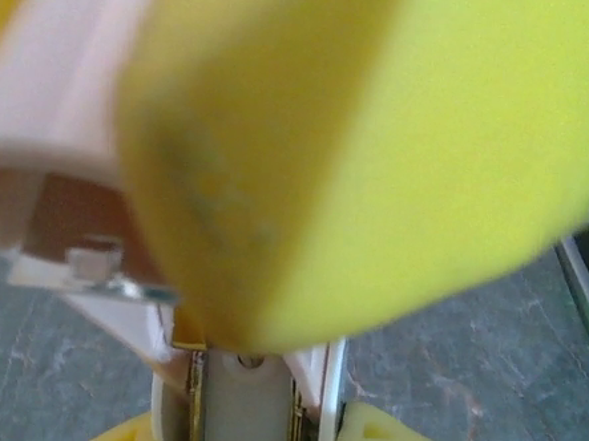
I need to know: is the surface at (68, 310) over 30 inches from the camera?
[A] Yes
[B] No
B
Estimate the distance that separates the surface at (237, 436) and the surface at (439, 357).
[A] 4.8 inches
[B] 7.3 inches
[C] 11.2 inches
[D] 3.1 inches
C
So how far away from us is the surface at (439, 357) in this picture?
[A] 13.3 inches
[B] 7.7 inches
A
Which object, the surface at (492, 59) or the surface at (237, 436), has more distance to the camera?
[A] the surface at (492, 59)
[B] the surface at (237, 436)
B
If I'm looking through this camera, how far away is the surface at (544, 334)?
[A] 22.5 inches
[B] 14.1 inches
B
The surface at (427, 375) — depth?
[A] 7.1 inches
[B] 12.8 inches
B
